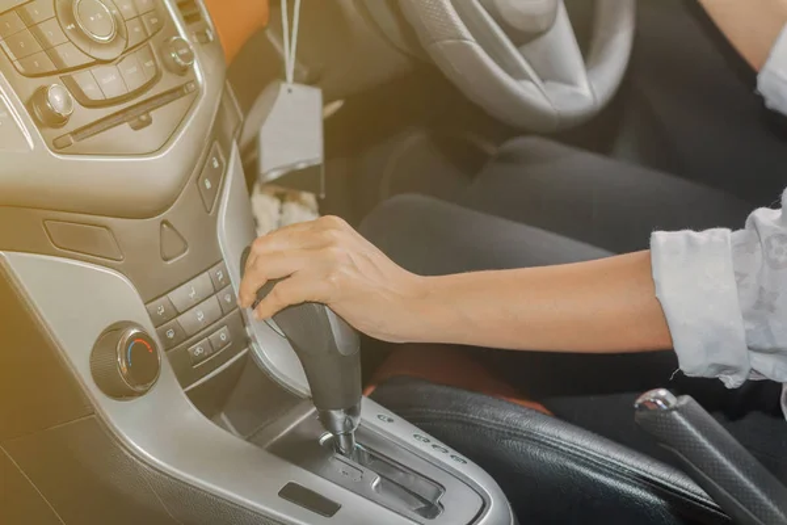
Q: distance between the hanging paper tag at [291, 133] and the gear selector lever at [324, 362]?
298 mm
Q: distance between the silver dashboard panel at [231, 251] and the shirt cuff at [702, 303]?
421 mm
Q: distance between the surface at [142, 118] and the surface at [11, 219]?
146 mm
Q: distance between the surface at [758, 274] and the surface at [601, 84]?
663 mm
Is the silver dashboard panel at [231, 251] at less than 3000 mm from the camera? Yes or no?
Yes
Does the hanging paper tag fall at a range of less than 2200 mm from the camera? Yes or no?
Yes
How far from the camera would you say the gear selector lever is?
1122 mm
